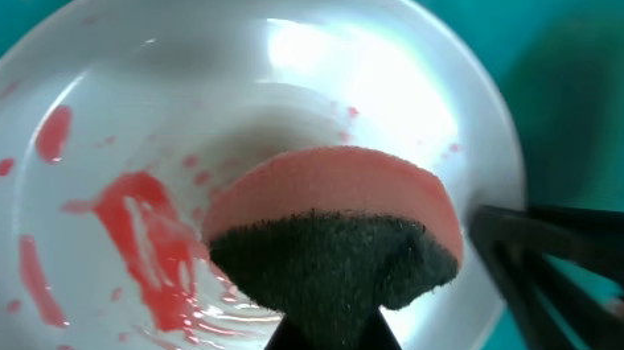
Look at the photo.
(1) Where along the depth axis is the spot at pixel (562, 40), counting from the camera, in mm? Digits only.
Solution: 160
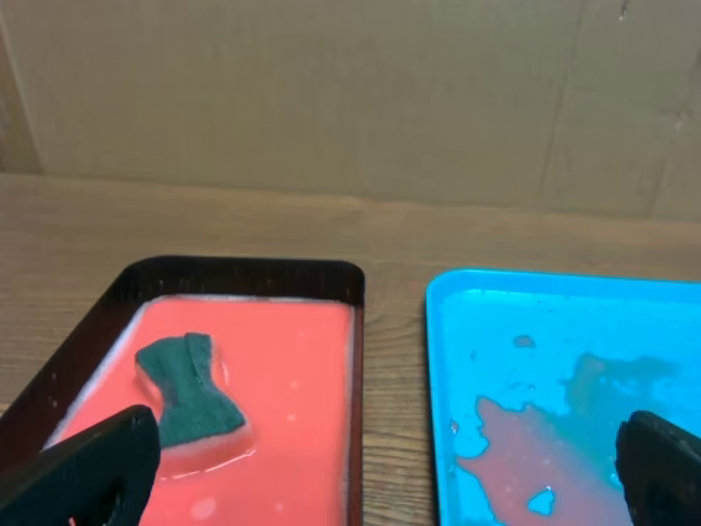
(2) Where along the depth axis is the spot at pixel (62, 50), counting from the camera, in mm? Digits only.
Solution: 597
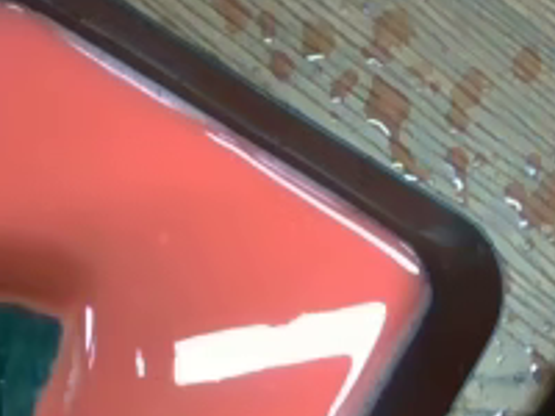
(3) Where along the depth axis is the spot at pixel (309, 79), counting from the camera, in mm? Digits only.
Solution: 298
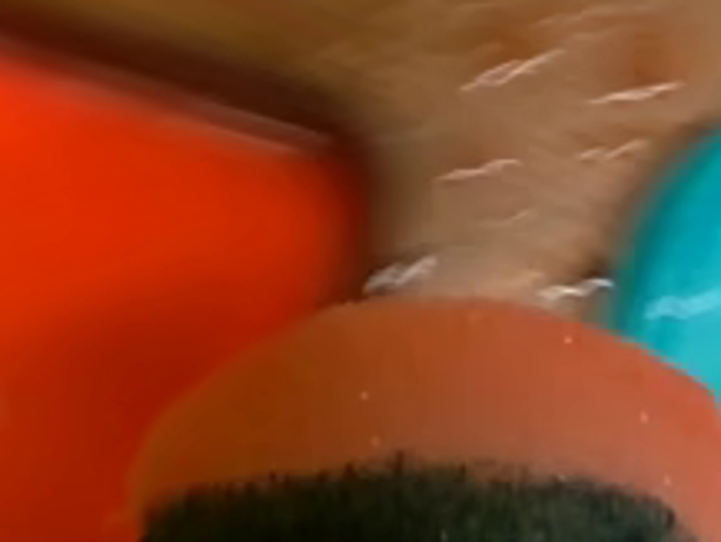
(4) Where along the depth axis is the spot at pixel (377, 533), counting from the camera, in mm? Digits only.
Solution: 78
